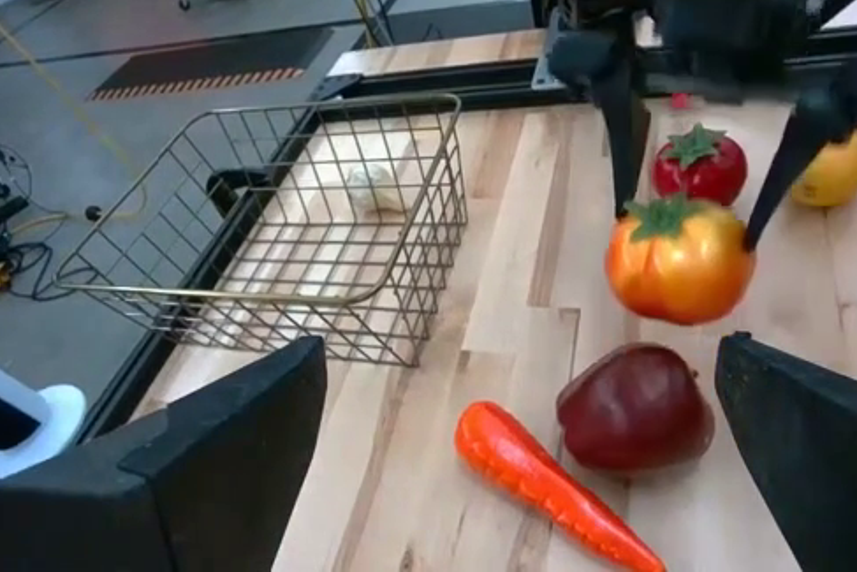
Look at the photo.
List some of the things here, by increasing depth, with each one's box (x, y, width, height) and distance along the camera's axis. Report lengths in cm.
- dark red apple: [556, 343, 158, 129], 30.6 cm
- red tomato: [651, 123, 97, 83], 43.5 cm
- wire basket: [58, 95, 408, 271], 58.0 cm
- black floor mat: [88, 28, 241, 72], 304.7 cm

